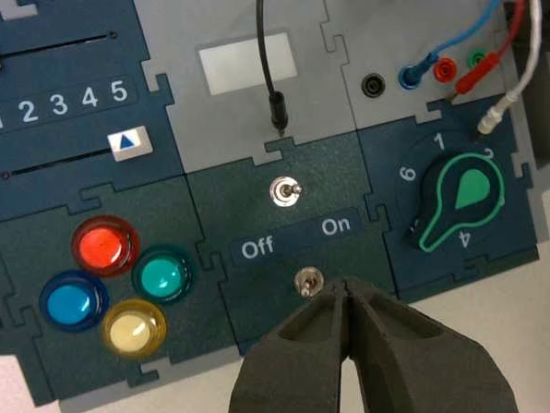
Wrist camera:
Prompt: Would the left-right distance between the top metal toggle switch and the green-topped black pointer knob start shrinking if the top metal toggle switch rolled toward the right of the picture?
Response: yes

Prompt: Which horizontal direction in the camera image points from the top metal toggle switch toward the green-topped black pointer knob: right or left?
Response: right

